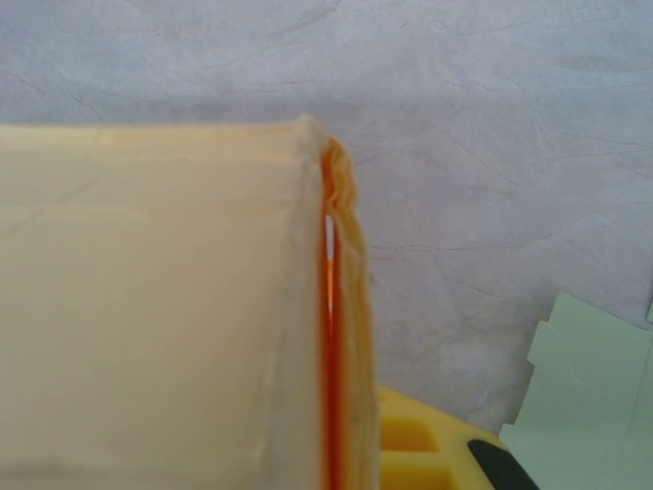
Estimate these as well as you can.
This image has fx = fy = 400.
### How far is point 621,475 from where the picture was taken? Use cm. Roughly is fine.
Point 621,475 sits about 16 cm away.

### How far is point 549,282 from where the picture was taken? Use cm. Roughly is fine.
Point 549,282 sits about 19 cm away.

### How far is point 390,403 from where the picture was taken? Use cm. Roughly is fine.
Point 390,403 sits about 8 cm away.

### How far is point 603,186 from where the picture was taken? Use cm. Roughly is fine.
Point 603,186 sits about 20 cm away.

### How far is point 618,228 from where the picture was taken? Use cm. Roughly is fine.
Point 618,228 sits about 19 cm away.

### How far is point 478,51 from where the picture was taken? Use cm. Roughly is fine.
Point 478,51 sits about 24 cm away.

